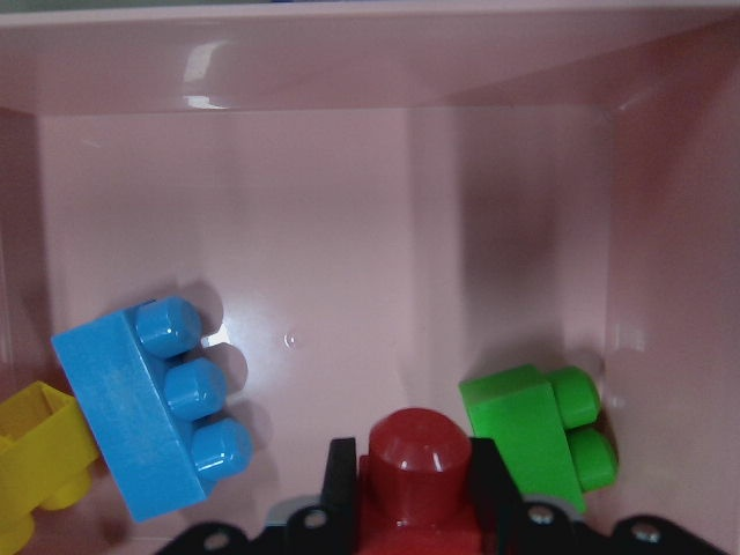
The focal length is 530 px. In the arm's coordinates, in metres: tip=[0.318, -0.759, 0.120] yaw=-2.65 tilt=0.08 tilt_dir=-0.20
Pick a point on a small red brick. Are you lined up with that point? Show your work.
Small red brick: pixel (419, 464)
Spot straight below the gripper: (413, 474)
Error right in the picture ≈ 0.001 m
Error up in the picture ≈ 0.017 m
Picture right, in the arm's axes = (cos(yaw), sin(yaw)) = (cos(-2.65), sin(-2.65)) = (-0.882, -0.472)
Picture up, in the arm's axes = (-sin(yaw), cos(yaw)) = (0.472, -0.882)
Move = error right × picture right + error up × picture up = 0.001 × (-0.882, -0.472) + 0.017 × (0.472, -0.882) = (0.007, -0.015) m
New position = tip + move = (0.318, -0.759) + (0.007, -0.015) = (0.325, -0.774) m
Distance to move = √(0.007² + (-0.015)²) = 0.017 m
Lined up (within 0.02 m)? 0.017 < 0.02, so yes
